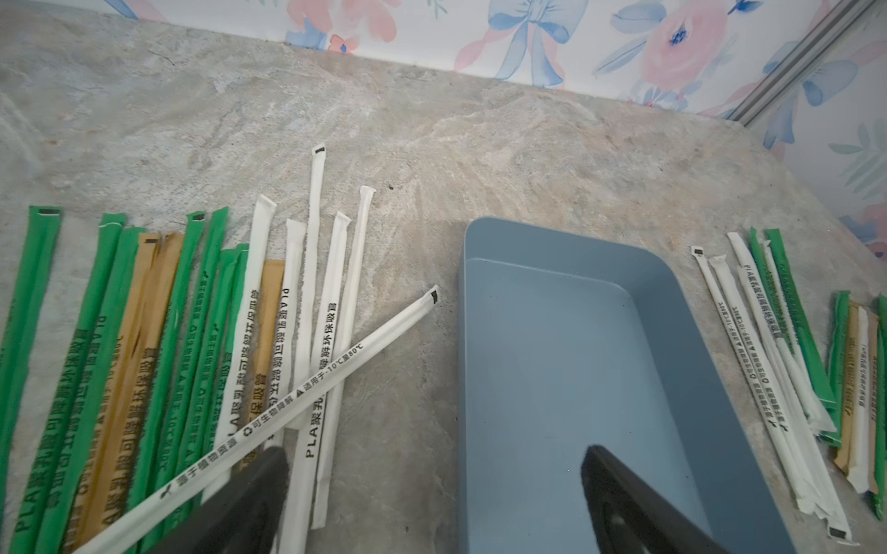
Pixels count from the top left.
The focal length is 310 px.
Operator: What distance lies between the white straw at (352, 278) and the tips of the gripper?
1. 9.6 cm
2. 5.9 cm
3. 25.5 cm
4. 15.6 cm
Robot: 4
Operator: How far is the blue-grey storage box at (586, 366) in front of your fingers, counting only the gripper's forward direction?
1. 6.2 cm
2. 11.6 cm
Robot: 2
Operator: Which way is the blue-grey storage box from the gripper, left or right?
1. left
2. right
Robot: 2
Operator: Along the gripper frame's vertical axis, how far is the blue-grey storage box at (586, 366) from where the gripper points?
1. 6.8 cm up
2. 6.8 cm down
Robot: 2
